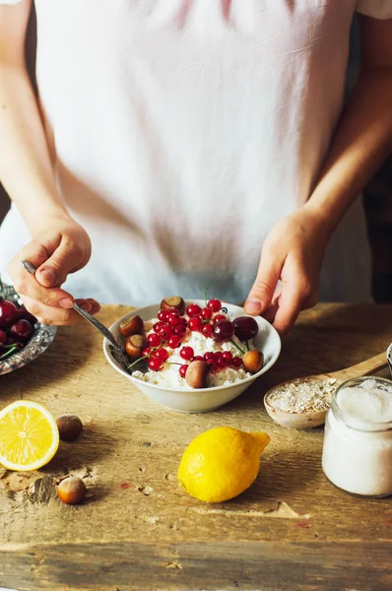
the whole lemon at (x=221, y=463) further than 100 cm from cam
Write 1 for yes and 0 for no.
0
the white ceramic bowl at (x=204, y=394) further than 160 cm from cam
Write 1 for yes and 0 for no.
0
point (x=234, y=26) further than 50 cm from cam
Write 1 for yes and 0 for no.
1
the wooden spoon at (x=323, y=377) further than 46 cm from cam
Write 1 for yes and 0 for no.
1
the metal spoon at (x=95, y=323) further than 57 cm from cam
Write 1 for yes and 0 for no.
1
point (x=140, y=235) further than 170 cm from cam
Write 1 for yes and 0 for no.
0
